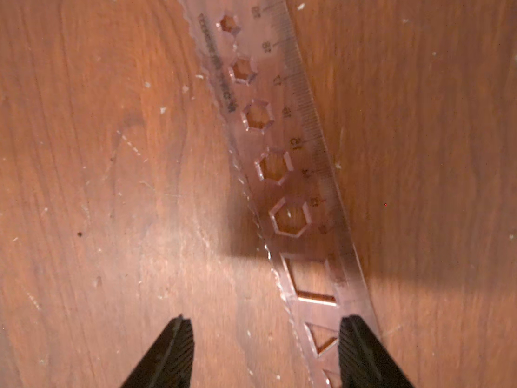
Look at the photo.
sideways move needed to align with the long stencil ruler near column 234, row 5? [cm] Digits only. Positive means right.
-1.3
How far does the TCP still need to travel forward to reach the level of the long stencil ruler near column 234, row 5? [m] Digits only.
0.044
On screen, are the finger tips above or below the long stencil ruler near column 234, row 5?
below
